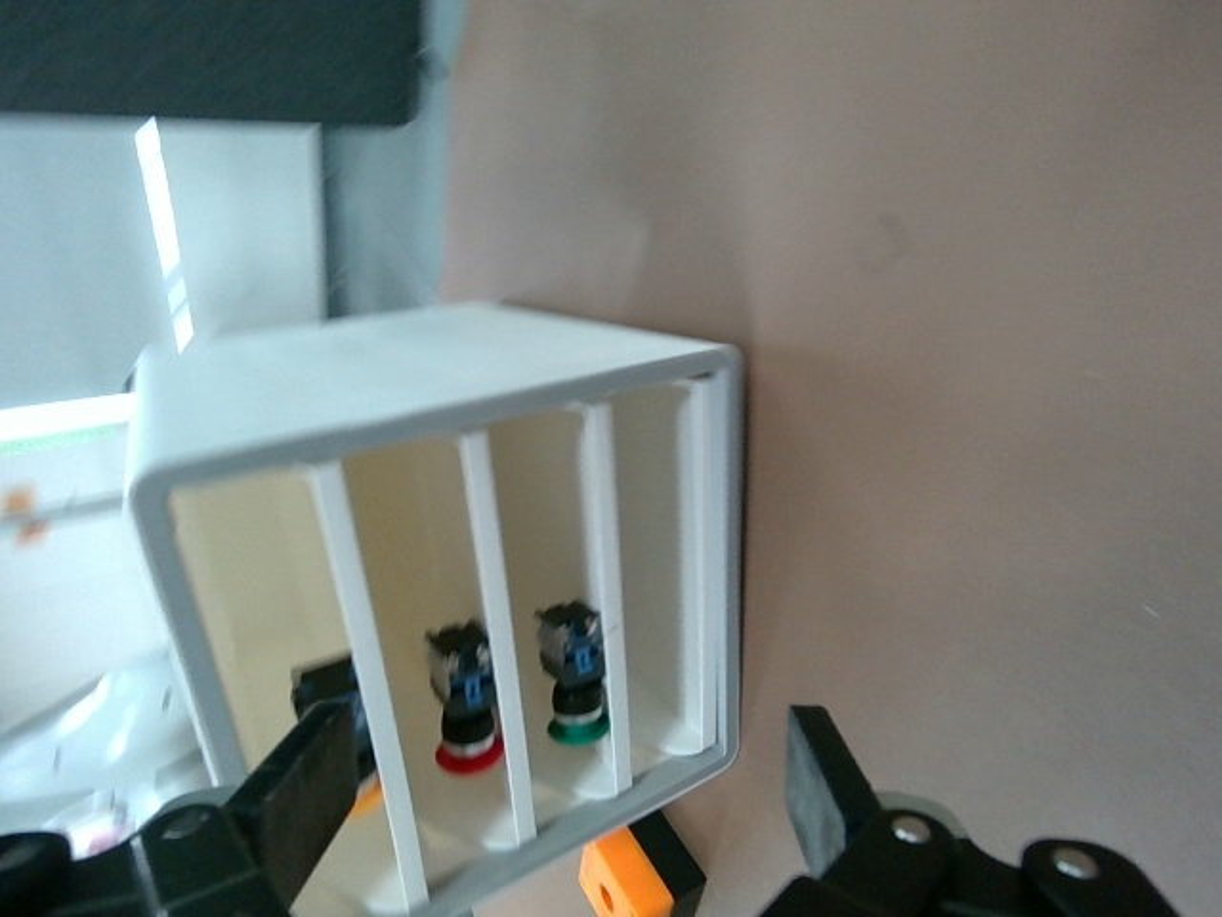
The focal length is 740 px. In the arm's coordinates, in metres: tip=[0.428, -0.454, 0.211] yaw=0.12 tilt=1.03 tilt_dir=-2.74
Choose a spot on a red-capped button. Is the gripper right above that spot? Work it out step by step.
Red-capped button: at (468, 749)
Spot straight below the gripper: (1080, 526)
Offset right in the image ≈ -0.208 m
Offset up in the image ≈ -0.163 m
Image right, in the arm's axes = (cos(yaw), sin(yaw)) = (cos(0.12), sin(0.12)) = (0.993, 0.120)
Image up, in the arm's axes = (-sin(yaw), cos(yaw)) = (-0.120, 0.993)
Move = offset right × image right + offset up × image up = -0.208 × (0.993, 0.120) + (-0.163) × (-0.120, 0.993) = (-0.187, -0.187) m
New position = tip + move = (0.428, -0.454) + (-0.187, -0.187) = (0.241, -0.641) m
Length of the move = √((-0.187)² + (-0.187)²) = 0.264 m
Lined up (within 0.02 m)? 0.264 ≥ 0.02, so no
